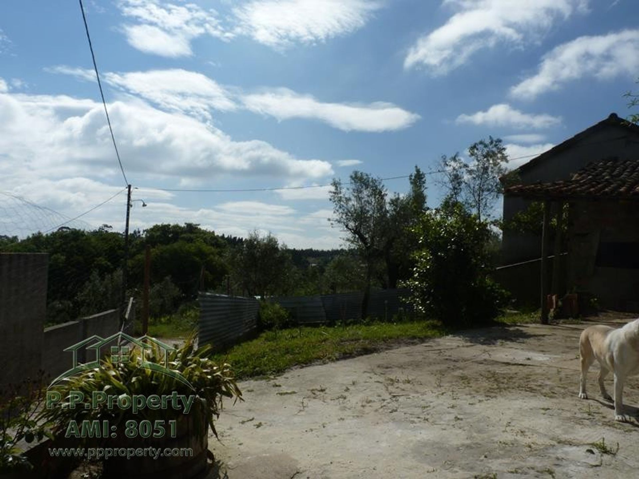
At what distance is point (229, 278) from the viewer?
63.0ft

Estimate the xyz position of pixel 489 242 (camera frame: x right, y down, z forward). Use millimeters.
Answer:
(5951, 111, 17391)

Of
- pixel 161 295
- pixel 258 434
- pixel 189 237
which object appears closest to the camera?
pixel 258 434

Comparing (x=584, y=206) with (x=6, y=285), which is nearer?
(x=6, y=285)

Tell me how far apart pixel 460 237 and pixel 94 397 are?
11.0 metres

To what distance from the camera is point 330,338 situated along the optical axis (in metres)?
11.0

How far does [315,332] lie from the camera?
14445 millimetres

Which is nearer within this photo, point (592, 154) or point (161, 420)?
point (161, 420)

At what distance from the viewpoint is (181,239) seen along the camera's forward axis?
2243 inches

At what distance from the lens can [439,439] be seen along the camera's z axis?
456cm

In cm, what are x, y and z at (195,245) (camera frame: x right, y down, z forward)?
(-1295, 64, 5162)

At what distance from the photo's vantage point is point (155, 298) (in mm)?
29297

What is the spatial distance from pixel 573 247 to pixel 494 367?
7.38 m

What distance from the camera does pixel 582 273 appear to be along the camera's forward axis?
13.3 meters

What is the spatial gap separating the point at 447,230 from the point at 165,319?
21.1 m

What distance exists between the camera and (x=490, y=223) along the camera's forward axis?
18.6 m

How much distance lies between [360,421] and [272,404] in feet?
4.26

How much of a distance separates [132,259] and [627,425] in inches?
1624

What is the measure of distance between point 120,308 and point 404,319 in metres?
8.70

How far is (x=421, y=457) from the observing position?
4.18 meters

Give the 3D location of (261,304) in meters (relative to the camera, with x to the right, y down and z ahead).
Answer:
(-2.17, 2.43, 18.41)

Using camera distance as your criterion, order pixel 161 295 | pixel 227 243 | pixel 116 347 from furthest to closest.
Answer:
pixel 227 243 → pixel 161 295 → pixel 116 347

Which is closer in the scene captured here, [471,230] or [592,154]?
[471,230]
